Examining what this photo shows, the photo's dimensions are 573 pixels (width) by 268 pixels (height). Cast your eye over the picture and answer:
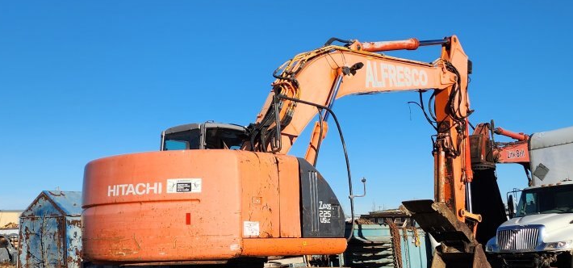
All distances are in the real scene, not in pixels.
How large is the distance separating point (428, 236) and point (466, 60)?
7498mm

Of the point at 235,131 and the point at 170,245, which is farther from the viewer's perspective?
the point at 235,131

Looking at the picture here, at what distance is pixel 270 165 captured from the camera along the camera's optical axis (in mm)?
8756

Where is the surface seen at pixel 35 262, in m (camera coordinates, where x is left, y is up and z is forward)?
(7.94, -4.08, 21.90)

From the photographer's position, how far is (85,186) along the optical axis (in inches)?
355

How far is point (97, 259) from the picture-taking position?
843 centimetres

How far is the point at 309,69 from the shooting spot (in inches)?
415

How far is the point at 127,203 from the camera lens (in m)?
8.20

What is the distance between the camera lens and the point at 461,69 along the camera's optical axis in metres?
14.2

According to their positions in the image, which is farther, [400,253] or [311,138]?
[400,253]

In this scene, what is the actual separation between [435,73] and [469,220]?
9.70ft

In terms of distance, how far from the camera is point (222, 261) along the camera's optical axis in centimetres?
823

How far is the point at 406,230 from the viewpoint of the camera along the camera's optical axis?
19530 mm

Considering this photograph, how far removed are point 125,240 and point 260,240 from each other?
5.21 feet

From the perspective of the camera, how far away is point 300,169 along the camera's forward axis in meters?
9.22

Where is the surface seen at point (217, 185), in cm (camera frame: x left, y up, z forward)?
(80, -60, 812)

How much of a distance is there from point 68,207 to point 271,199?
1475 cm

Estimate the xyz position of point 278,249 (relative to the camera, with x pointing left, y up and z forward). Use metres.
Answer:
(0.11, -1.43, 8.64)

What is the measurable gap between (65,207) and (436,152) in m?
12.7

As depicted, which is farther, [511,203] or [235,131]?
[511,203]

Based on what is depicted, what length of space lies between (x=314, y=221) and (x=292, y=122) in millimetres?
1555

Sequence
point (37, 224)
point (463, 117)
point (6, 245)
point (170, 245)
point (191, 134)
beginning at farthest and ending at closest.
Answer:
1. point (6, 245)
2. point (37, 224)
3. point (463, 117)
4. point (191, 134)
5. point (170, 245)

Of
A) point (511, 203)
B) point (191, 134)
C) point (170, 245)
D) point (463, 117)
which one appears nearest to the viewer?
point (170, 245)
